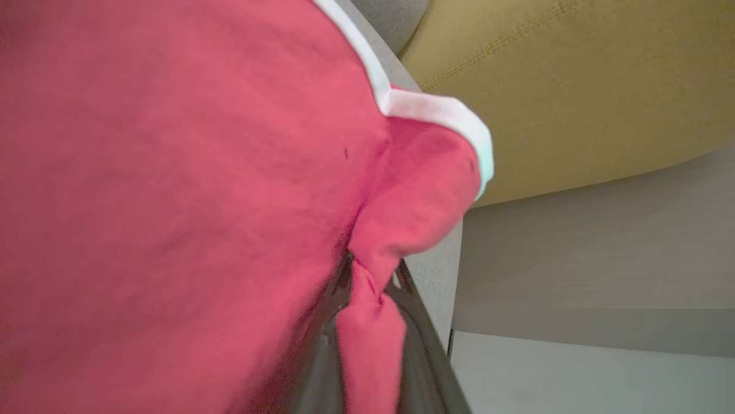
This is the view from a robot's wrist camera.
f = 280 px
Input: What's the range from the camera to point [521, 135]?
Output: 37.8 cm.
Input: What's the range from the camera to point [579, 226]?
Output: 47.4 cm.
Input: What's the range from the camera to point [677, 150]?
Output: 35.7 cm.
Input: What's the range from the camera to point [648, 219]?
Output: 41.4 cm.
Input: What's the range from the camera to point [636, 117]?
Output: 31.8 cm.
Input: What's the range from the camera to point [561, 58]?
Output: 28.8 cm.
